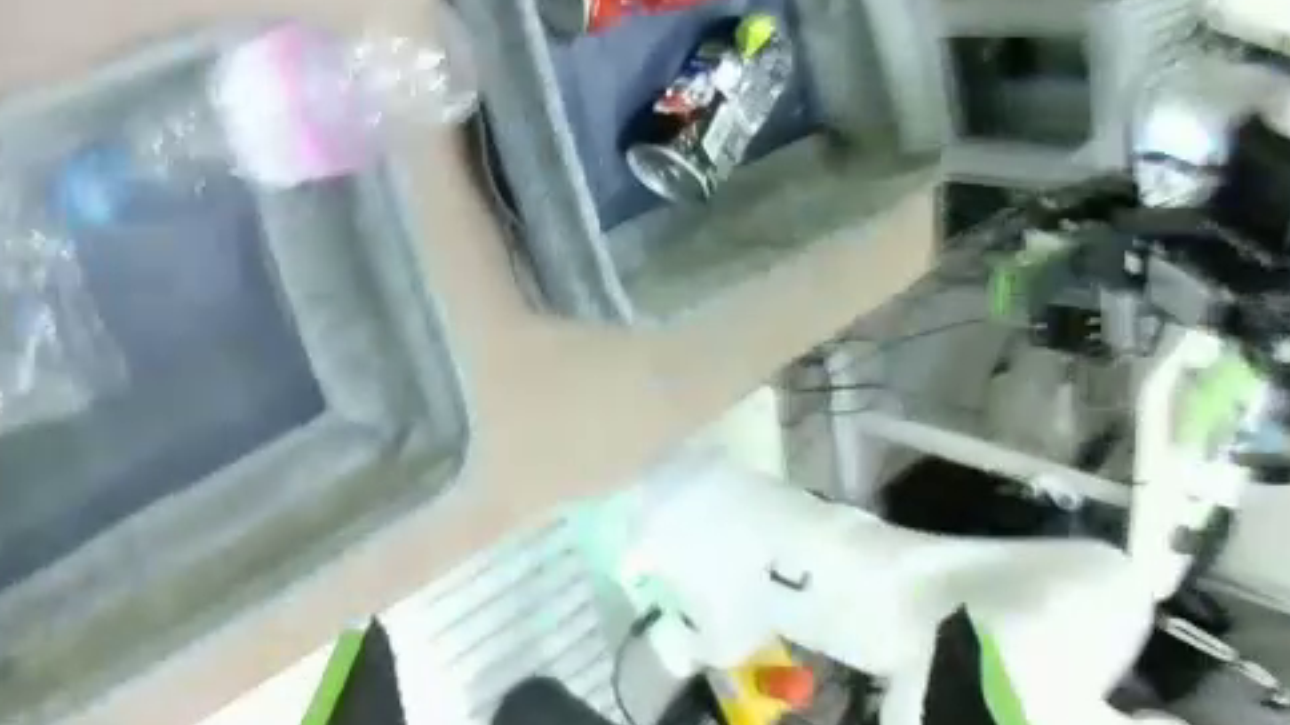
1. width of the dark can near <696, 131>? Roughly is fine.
It measures about 2 inches.
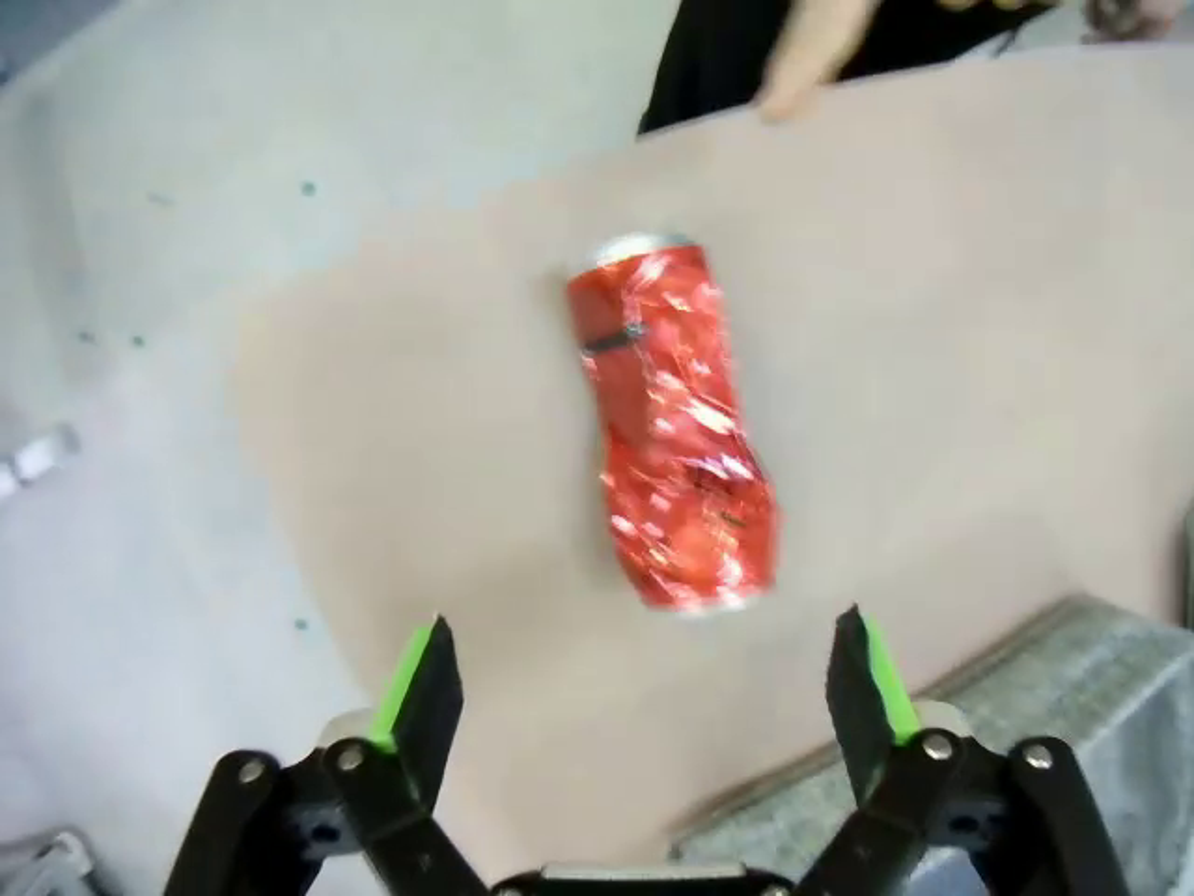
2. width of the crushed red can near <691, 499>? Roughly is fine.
It measures about 2 inches.
